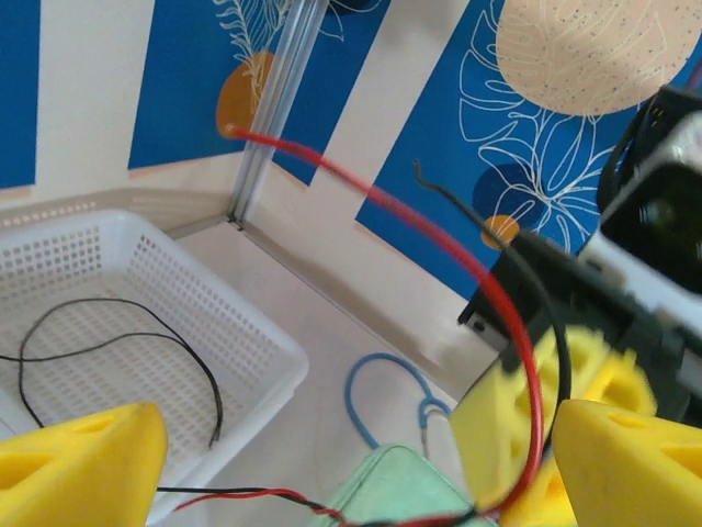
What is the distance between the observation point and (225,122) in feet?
2.41

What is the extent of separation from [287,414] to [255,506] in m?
0.13

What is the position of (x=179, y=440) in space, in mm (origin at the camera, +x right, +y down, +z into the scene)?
(-192, 198, 477)

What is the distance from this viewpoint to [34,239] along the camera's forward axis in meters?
0.49

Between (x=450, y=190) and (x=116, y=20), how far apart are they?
508mm

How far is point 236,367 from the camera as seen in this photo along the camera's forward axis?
55.9 cm

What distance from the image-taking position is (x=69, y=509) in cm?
6.6

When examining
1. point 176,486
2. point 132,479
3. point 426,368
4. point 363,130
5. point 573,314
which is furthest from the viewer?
point 426,368

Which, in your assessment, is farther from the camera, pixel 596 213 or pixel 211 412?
pixel 596 213

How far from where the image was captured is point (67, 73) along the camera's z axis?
46.9cm

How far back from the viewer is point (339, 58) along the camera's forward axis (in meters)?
0.72

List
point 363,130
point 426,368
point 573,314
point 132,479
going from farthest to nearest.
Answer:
point 426,368 > point 363,130 > point 573,314 > point 132,479

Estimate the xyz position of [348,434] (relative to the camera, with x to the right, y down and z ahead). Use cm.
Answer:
(-0.5, 23.4, 58.9)

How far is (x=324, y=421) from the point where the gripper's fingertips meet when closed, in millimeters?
530

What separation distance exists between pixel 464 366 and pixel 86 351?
605 mm

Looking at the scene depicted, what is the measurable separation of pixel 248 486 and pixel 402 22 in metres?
0.68

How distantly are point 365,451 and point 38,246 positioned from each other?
0.48 metres

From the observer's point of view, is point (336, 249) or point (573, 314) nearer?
point (573, 314)

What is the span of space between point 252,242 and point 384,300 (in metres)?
0.28

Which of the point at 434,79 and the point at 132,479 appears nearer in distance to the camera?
the point at 132,479

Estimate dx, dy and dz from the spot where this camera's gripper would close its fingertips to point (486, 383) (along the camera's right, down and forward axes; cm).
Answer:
(4.2, 0.4, 4.5)

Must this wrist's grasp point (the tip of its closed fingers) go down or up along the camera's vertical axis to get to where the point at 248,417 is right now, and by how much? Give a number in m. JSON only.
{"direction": "down", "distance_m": 0.121}

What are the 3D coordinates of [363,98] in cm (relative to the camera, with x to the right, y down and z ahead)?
(2.0, -27.8, 72.7)

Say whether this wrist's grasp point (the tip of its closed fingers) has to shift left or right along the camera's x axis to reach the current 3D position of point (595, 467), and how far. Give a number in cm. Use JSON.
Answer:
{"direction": "right", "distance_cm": 4.4}

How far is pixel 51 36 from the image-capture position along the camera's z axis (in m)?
0.43

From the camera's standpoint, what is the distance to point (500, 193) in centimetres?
67.5

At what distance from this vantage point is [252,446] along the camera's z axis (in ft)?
1.70
